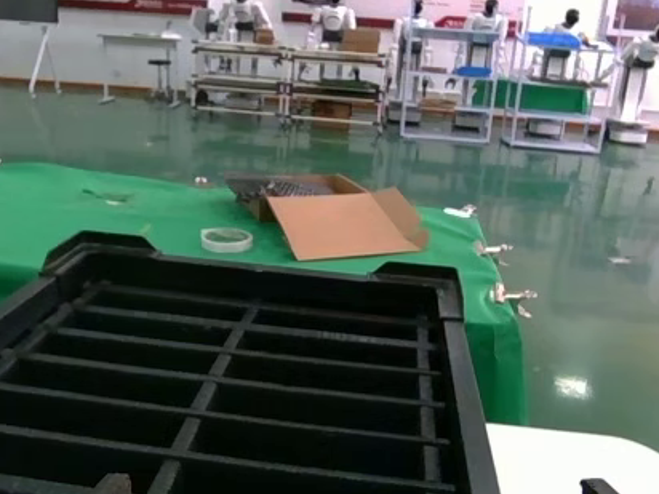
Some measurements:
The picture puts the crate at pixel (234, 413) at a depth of 0.40 metres.
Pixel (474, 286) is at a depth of 0.81 metres.
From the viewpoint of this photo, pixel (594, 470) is 0.51 metres away.
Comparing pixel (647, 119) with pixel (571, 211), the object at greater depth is pixel (647, 119).
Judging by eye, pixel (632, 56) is 5.62 metres from the camera.
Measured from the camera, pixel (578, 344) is 2.55 metres away.
